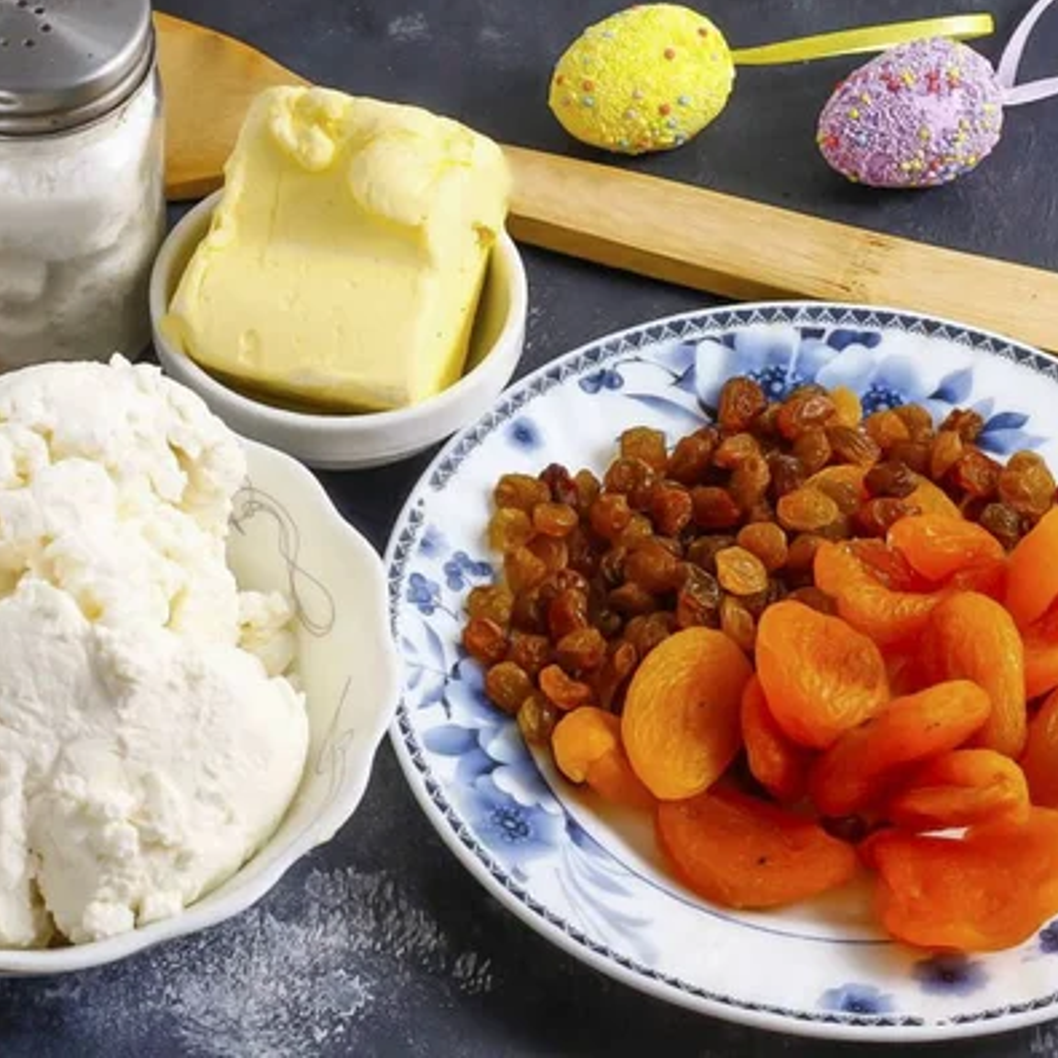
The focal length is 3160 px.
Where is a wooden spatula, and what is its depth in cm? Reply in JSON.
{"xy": [737, 242], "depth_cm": 86.4}
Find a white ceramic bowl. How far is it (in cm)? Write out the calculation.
Location: (370, 427)
Endpoints: (159, 354), (510, 379)
Apparent span = √((510 − 159)² + (379 − 354)²) = 352 px
Physical span ≈ 8.8 cm
Distance = focal length × physical span ÷ apparent span = 3160 × 8.8 ÷ 352 = 79.0 cm
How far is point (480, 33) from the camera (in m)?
0.940
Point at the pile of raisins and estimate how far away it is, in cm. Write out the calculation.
Location: (716, 534)
Endpoints: (464, 636), (1032, 454)
Apparent span = √((1032 − 464)² + (636 − 454)²) = 596 px
Physical span ≈ 14.7 cm
Distance = focal length × physical span ÷ apparent span = 3160 × 14.7 ÷ 596 = 77.9 cm
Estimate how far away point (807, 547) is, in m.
0.768
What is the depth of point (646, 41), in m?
0.866
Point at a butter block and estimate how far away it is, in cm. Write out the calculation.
Location: (344, 253)
Endpoints: (239, 381), (451, 121)
Apparent span = √((451 − 239)² + (381 − 121)²) = 335 px
Physical span ≈ 8.4 cm
Distance = focal length × physical span ÷ apparent span = 3160 × 8.4 ÷ 335 = 79.2 cm
